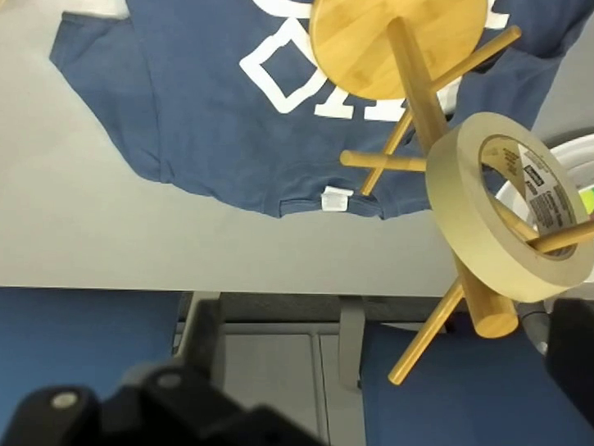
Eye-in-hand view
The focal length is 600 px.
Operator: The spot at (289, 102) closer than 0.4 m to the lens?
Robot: Nope.
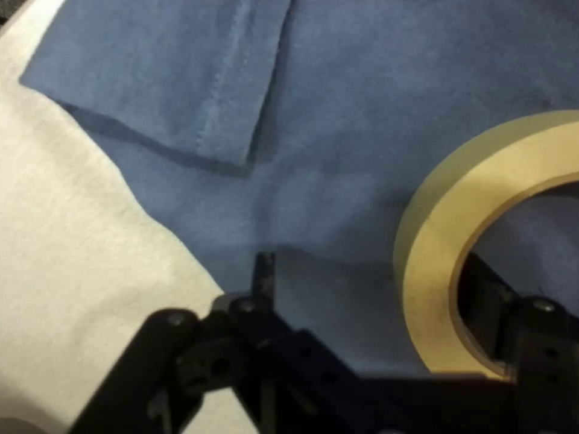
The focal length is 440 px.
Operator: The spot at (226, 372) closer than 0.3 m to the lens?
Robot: Yep.
